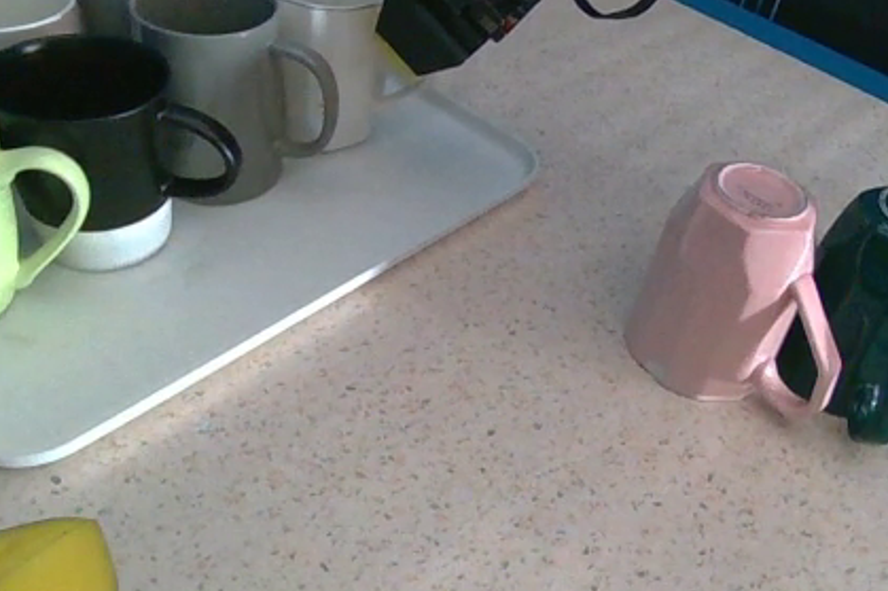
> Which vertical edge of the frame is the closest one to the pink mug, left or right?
Right
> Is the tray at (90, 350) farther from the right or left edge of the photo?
Right
